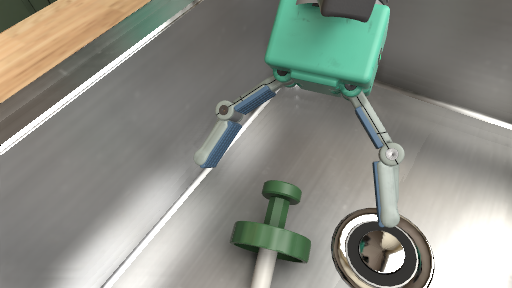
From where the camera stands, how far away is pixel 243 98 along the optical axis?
0.814 ft

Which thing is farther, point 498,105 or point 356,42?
point 498,105

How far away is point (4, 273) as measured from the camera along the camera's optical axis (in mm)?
228

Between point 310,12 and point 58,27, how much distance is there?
214mm

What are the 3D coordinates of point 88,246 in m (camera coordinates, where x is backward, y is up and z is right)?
(-0.284, -0.086, -0.141)

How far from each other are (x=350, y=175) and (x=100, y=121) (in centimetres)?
25.3

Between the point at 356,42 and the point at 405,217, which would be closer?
the point at 356,42

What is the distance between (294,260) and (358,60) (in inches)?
7.29

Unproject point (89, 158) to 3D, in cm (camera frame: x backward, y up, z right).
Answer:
(-25.5, -1.1, -12.5)

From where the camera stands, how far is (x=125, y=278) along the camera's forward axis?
1.050ft

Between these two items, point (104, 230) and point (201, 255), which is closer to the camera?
point (104, 230)

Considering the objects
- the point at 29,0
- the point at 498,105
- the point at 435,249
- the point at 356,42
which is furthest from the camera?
the point at 29,0

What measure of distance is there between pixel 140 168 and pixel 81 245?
77 mm

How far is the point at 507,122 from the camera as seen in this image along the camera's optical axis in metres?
0.390

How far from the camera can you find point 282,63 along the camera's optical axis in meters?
0.225

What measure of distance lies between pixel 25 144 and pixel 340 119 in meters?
0.326

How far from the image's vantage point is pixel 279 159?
390mm

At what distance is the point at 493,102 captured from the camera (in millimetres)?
386

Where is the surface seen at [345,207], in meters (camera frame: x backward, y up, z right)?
(-0.346, -0.065, 0.091)

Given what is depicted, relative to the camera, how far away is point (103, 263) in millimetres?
306

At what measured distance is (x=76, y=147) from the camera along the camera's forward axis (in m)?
0.243

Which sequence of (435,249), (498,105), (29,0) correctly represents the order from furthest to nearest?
(29,0) > (498,105) > (435,249)

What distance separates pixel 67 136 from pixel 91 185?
49mm
